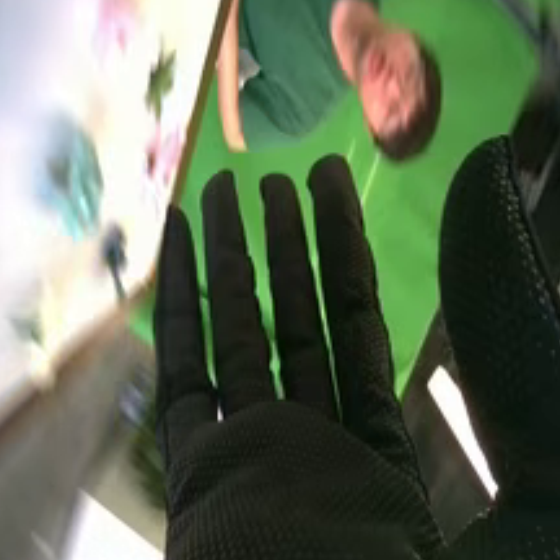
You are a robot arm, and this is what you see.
Give me the direct distance from the blurred teal flower located at (71, 175) to the point at (146, 159). I need it in m.
0.138 metres

what is distance of the point at (473, 117) to the camera
I need it in m.
It's 1.333 metres away.

What's the distance between the point at (553, 211) and the point at (40, 543), in m?
The distance is about 4.115 metres.

Distance from camera: which is greater, the point at (553, 211) or the blurred teal flower located at (71, 175)?
Looks like the point at (553, 211).

how far away is the point at (32, 133) from the camera in this shot
I need it in m.
About 0.176 metres from the camera.

is the point at (55, 385) further away than 0.66 metres from cam
Write 1 for yes and 0 for no.
0

Estimate, in the real 3D scene, the distance from the point at (55, 385) to the point at (32, 133). I need it in m.
It comes to 0.160 metres.

